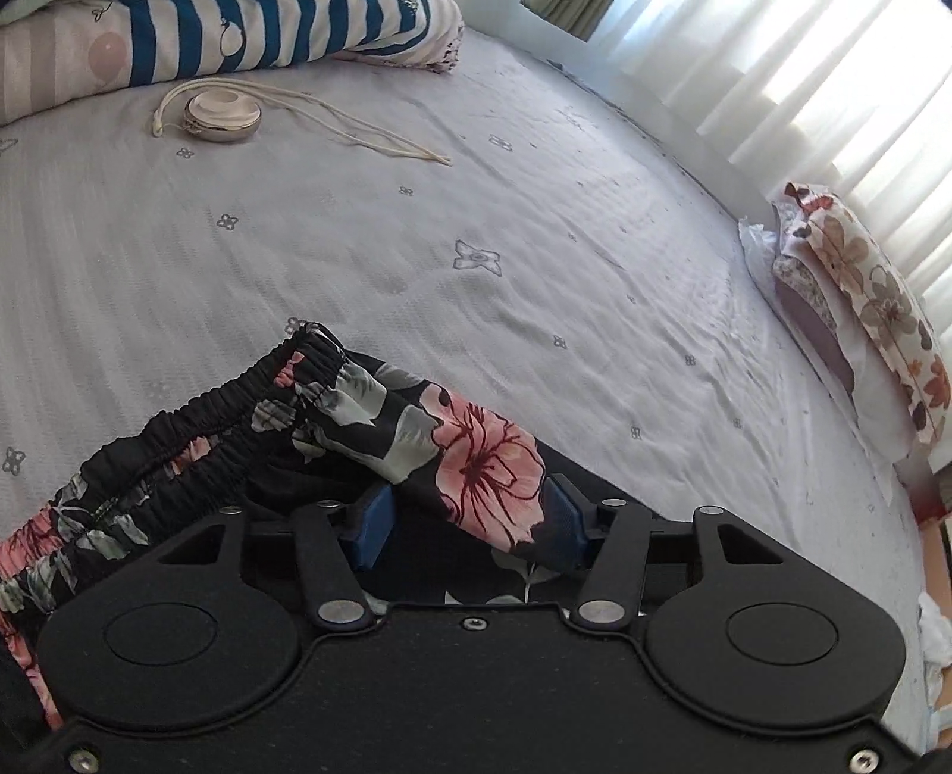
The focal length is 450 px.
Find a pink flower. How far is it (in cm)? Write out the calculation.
Position in the image: (491, 471)
Edge pixels: (477, 405), (504, 550)
Apparent span = sqrt((504 - 477)**2 + (550 - 405)**2) = 147 px
Real span ~ 6.2 cm
Distance from the camera = focal length * real span / apparent span = 450 * 6.2 / 147 = 19.0 cm
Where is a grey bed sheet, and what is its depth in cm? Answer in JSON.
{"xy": [560, 275], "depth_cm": 36.1}
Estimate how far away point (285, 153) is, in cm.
27.5
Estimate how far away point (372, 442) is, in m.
0.15
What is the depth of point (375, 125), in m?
0.35
